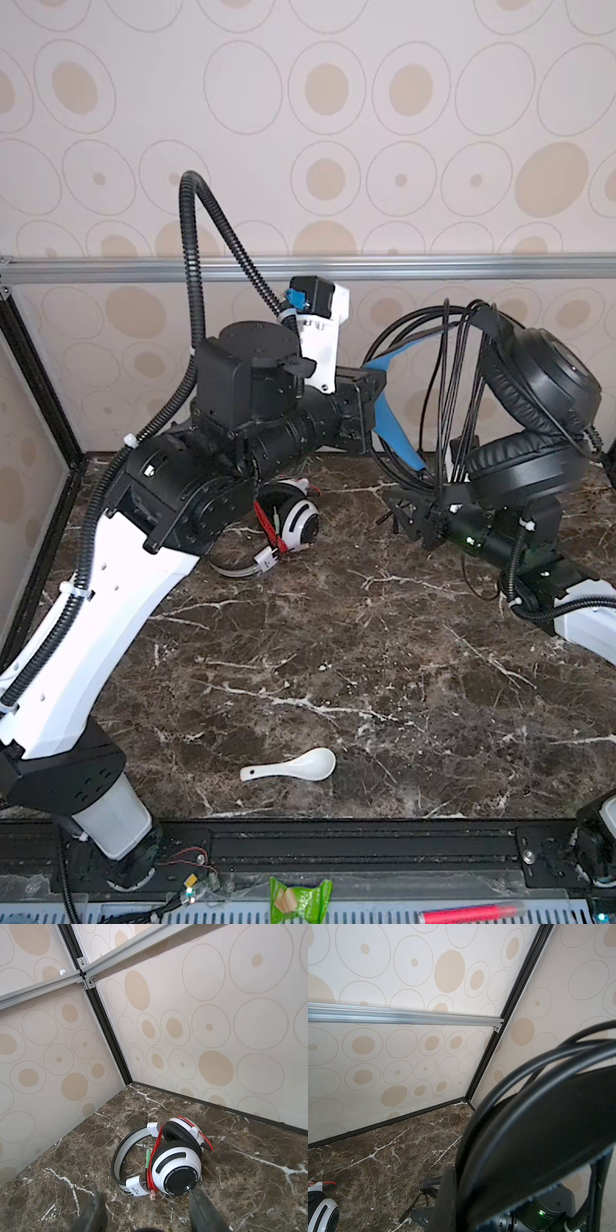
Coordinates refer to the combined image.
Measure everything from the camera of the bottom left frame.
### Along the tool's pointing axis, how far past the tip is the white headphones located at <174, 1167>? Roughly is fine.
It's 18 centimeters.

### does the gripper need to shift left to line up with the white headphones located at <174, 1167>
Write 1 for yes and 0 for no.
0

